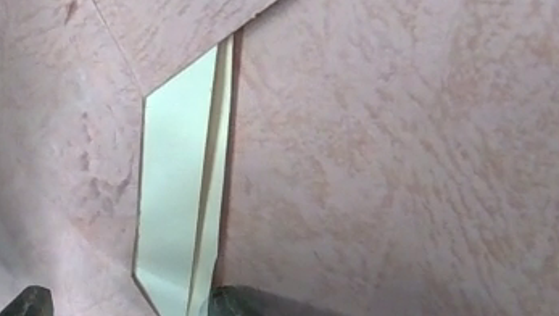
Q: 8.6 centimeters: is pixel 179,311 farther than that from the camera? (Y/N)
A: Y
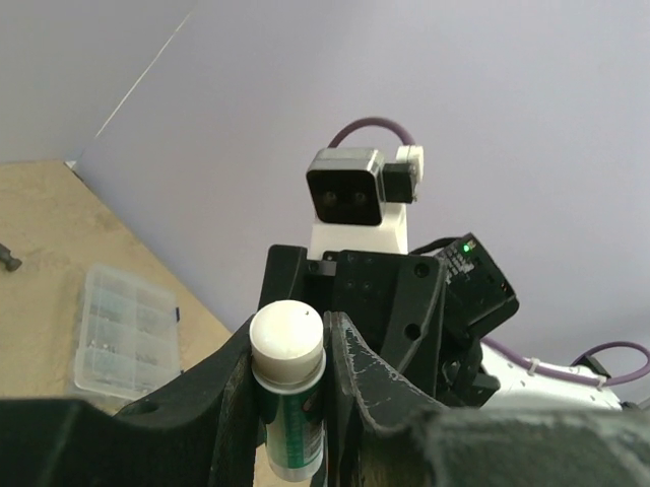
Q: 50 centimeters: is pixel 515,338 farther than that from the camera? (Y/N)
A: Y
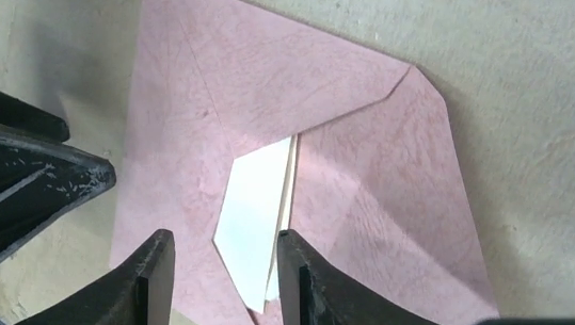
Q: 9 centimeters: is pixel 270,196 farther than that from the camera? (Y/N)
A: Y
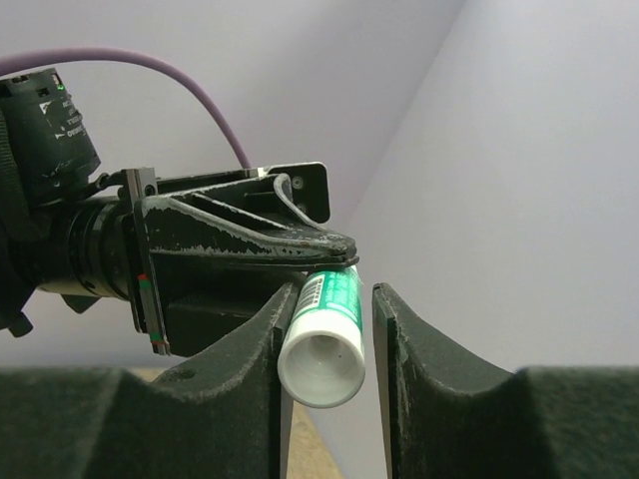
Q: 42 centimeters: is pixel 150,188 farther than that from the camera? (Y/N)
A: N
